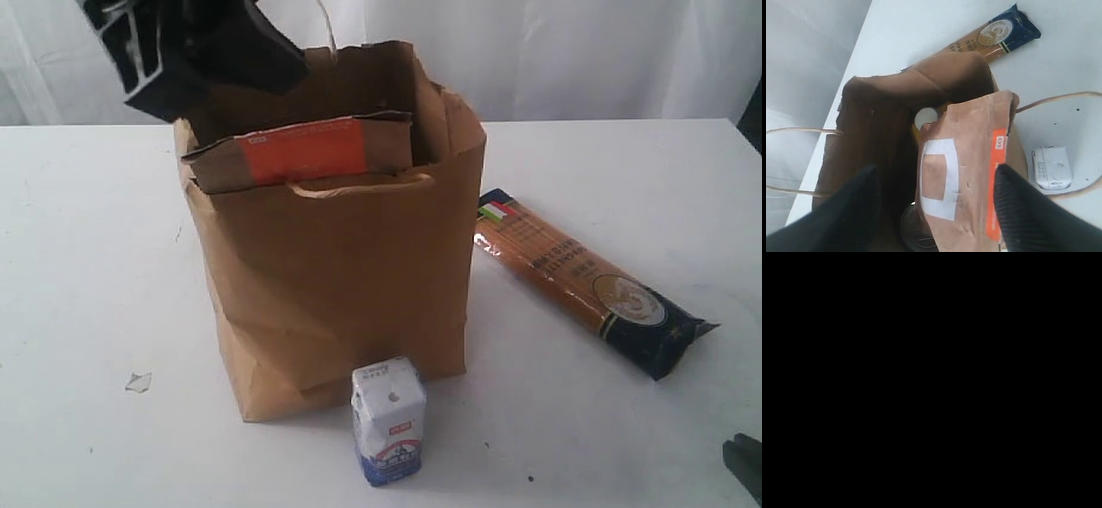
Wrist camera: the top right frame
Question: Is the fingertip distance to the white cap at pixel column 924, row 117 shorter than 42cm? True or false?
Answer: True.

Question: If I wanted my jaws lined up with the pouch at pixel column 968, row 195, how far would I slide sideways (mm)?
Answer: 26mm to the right.

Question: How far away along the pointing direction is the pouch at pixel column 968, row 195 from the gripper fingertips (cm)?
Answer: 6.8cm.

